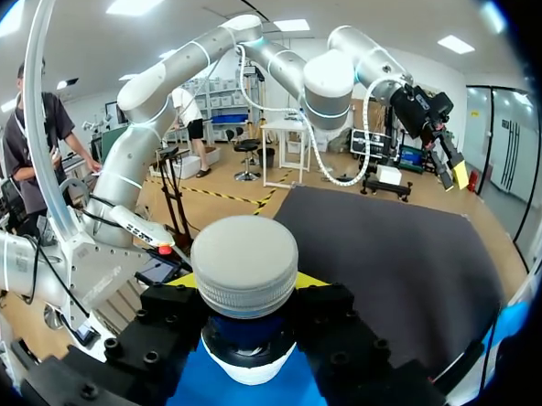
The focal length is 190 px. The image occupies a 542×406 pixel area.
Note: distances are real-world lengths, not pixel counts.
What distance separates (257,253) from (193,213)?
1.86 meters

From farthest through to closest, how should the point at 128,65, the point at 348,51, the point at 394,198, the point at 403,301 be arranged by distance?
the point at 128,65, the point at 394,198, the point at 348,51, the point at 403,301

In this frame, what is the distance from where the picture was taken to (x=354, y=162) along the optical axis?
3.19m

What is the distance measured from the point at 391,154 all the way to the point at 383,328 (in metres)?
2.37

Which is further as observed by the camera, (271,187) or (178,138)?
(178,138)

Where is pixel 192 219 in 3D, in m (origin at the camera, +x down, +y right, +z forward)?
(0.158, -0.719, 1.683)

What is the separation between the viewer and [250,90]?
11.491ft

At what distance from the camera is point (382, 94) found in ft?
0.86

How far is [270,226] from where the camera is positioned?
80mm

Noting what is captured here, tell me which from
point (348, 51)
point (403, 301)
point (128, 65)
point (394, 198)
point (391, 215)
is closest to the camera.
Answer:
point (403, 301)

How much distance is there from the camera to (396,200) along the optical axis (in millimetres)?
2087

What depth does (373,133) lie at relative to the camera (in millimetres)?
3010

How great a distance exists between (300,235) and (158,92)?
461 millimetres

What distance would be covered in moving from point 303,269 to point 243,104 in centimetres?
408.0

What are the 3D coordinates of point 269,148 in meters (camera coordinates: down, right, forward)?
(-0.800, -0.014, 2.776)

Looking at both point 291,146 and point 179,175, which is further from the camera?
point 291,146

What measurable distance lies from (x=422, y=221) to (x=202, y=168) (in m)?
2.65

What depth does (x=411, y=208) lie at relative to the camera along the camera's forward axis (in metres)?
0.48

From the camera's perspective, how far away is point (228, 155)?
329.6 centimetres

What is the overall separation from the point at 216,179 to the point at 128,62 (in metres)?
4.21

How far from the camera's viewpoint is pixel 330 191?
56.8cm

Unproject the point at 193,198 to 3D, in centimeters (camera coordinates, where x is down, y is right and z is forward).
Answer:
(-4.5, -85.2, 202.5)

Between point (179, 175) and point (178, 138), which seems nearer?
point (179, 175)
